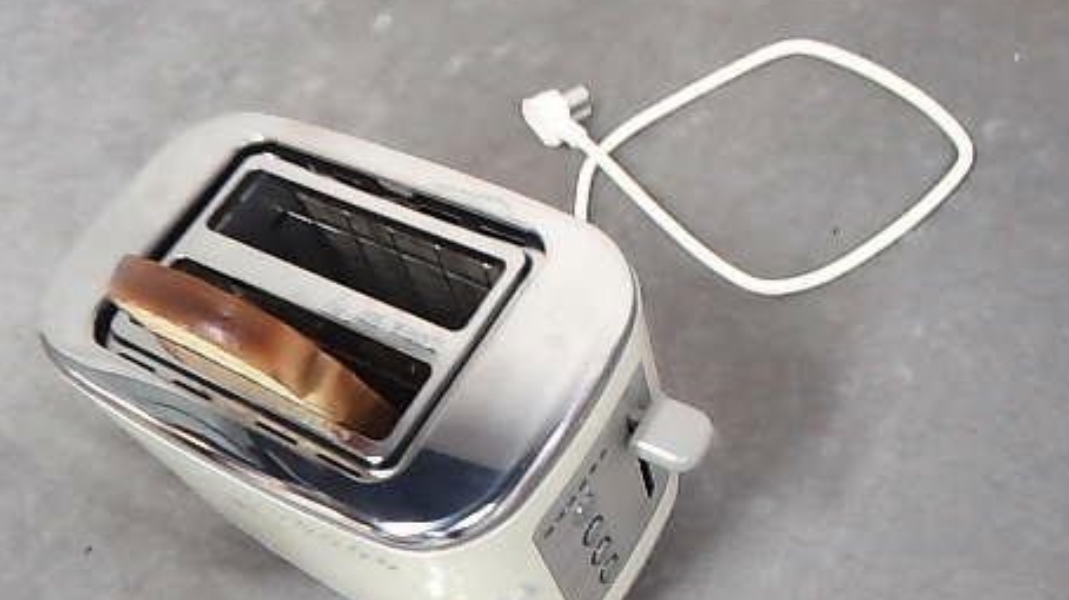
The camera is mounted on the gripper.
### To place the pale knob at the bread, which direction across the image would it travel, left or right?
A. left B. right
A

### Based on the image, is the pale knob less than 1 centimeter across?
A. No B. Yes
A

